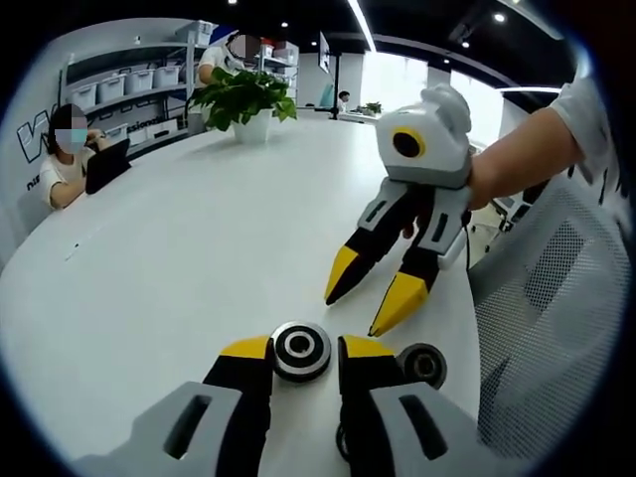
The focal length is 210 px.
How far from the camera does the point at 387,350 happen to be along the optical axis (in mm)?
87

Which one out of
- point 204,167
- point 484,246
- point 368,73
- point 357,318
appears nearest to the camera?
point 357,318

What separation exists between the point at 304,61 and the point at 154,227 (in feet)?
19.523

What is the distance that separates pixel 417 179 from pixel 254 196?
25.8cm

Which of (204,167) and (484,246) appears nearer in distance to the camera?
(204,167)

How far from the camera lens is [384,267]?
0.217 meters

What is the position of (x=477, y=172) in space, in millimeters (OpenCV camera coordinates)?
(160, -68, 153)

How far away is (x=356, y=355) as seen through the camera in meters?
0.086

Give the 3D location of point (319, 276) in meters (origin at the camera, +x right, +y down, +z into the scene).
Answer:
(0.004, 0.034, 0.203)

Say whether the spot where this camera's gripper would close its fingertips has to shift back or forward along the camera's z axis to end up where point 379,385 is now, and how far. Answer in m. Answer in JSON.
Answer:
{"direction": "back", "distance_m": 0.052}

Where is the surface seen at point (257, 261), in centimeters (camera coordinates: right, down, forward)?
(-6.0, 2.1, 21.5)

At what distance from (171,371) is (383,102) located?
18.529 ft

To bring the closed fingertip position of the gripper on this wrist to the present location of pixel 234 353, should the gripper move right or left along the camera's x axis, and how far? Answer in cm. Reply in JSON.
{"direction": "left", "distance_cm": 4.3}

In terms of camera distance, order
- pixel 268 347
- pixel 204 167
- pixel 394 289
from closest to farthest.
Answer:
pixel 268 347 → pixel 394 289 → pixel 204 167

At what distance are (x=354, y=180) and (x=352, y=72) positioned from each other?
5.564 metres

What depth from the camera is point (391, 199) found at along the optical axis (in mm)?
182

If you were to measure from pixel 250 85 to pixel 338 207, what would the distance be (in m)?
0.548

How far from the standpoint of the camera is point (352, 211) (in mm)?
310

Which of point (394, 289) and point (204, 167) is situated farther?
point (204, 167)

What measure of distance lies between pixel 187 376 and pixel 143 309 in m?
0.088

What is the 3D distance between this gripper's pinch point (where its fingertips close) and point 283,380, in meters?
0.045

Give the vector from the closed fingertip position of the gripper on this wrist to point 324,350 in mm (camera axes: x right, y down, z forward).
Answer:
(3, 13, 10)

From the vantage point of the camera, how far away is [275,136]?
788 mm

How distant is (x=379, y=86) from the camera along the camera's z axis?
13.040 feet

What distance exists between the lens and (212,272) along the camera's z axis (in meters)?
0.197

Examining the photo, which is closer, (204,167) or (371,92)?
(204,167)

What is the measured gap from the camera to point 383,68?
3.670 metres
